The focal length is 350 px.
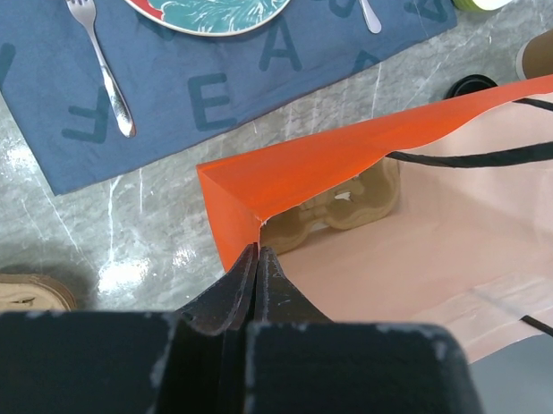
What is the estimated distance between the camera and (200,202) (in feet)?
1.263

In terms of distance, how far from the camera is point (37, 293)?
29.6 cm

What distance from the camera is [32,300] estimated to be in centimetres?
30.3

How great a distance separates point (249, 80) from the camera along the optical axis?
1.236 feet

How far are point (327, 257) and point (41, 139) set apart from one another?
297 millimetres

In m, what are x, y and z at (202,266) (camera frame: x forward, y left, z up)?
(0.394, 0.083, -0.067)

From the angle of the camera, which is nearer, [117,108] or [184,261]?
[117,108]

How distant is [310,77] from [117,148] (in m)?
0.221

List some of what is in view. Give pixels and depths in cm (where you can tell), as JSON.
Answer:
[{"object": "tan pulp cup carrier", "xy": [348, 204], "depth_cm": 36.0}, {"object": "bag", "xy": [348, 164]}]

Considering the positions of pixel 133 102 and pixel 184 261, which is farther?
pixel 184 261

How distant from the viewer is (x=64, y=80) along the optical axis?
1.076 feet

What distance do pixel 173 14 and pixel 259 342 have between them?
0.372 m

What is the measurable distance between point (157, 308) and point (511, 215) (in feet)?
1.181

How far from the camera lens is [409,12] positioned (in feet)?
1.375

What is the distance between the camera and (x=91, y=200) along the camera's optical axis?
0.354 meters

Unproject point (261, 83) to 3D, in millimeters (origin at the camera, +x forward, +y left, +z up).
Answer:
(381, 16, 134)

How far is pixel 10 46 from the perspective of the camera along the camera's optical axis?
31.2 cm

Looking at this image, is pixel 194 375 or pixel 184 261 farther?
pixel 184 261
